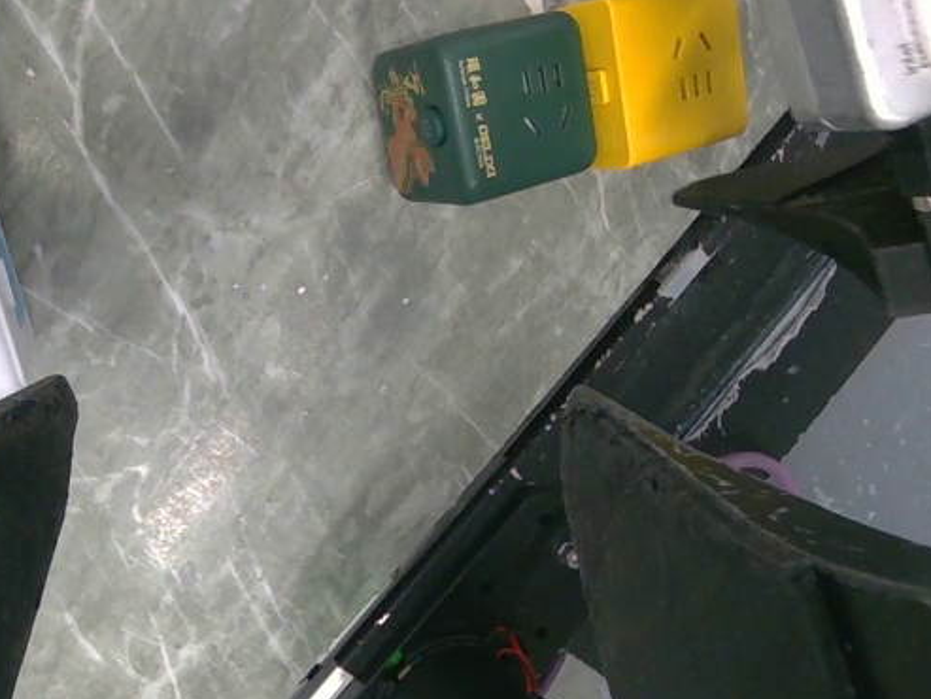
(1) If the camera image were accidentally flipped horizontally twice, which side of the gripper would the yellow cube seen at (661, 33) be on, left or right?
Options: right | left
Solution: right
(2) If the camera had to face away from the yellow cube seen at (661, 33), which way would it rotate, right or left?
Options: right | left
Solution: left
